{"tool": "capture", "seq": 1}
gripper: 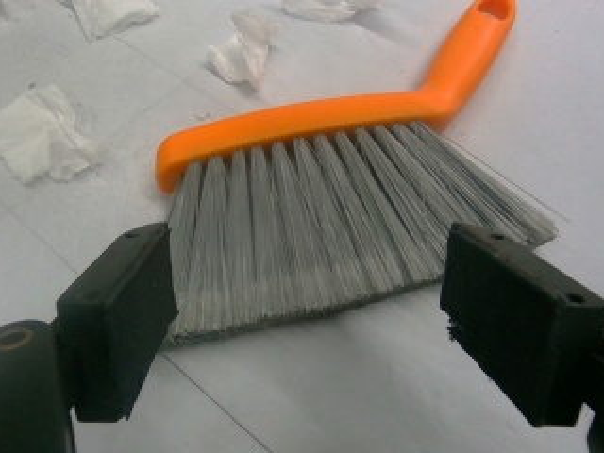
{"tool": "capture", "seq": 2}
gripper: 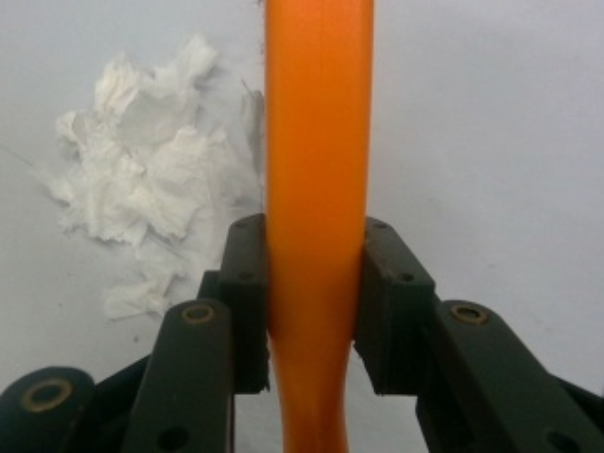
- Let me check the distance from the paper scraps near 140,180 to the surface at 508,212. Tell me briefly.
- Close to 7.5 in.
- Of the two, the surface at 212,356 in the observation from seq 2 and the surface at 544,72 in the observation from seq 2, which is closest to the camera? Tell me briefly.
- The surface at 212,356 in the observation from seq 2 is nearer.
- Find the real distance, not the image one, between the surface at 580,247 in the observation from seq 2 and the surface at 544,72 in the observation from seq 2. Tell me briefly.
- It's about 3.6 in.
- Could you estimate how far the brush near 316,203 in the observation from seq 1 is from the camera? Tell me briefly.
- 5.5 in from the camera.
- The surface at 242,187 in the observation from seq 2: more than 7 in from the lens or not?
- Yes.
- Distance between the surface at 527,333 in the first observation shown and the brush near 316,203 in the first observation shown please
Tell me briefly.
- ~3.1 in
